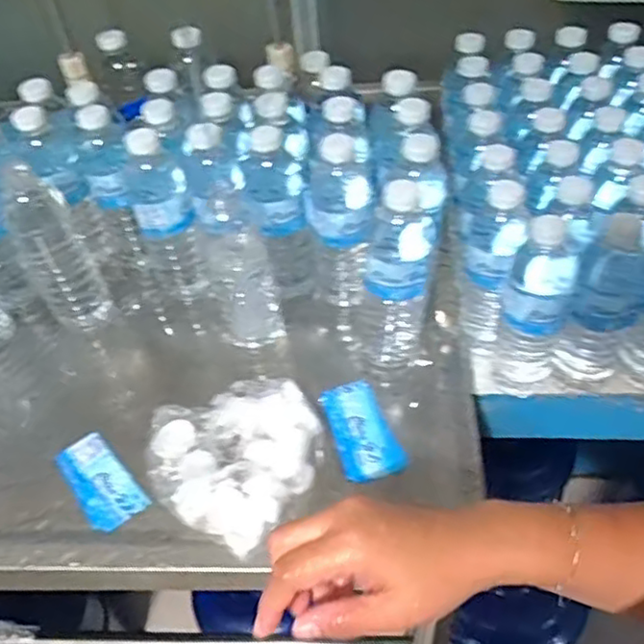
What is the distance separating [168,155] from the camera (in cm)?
65.5

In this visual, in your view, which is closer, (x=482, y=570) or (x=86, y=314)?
(x=482, y=570)

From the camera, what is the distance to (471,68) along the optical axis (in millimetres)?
757

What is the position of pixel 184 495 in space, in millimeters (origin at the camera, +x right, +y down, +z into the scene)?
(-122, 154, 588)

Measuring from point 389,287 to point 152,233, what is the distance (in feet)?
0.884

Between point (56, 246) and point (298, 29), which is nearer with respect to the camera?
point (56, 246)

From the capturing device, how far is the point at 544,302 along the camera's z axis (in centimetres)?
59.1

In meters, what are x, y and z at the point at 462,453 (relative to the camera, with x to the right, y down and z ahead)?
(0.131, 0.122, 0.618)

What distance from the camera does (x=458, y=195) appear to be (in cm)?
74.6

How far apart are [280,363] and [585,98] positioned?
44.1 cm

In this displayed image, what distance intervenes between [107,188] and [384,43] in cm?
63.4

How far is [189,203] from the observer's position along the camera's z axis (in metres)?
0.680

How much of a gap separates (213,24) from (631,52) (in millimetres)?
549

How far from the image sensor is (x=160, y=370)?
0.719 metres

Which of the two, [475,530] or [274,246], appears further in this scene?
[274,246]

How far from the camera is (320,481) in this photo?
597 mm

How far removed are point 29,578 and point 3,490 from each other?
100 millimetres

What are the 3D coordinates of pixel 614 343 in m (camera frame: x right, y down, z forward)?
(0.289, 0.021, 0.655)

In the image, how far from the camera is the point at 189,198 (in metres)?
0.677

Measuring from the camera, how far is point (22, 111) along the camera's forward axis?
0.693 meters

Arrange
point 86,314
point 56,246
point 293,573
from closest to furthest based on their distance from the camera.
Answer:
point 293,573, point 56,246, point 86,314

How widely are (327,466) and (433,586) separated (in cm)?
25.6

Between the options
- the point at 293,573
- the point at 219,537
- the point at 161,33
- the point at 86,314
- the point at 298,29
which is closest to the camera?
the point at 293,573
